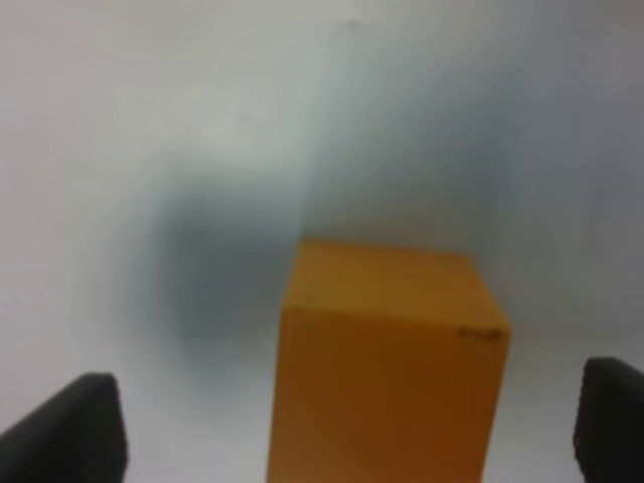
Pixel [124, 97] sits 13.8 cm from the camera.
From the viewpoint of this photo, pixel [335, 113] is 13.6 cm away.
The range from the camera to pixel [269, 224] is 14.3 cm.
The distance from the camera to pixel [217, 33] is 13.3 cm.
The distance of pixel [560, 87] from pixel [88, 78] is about 10.4 cm.
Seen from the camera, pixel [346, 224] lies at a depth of 14.3 cm.
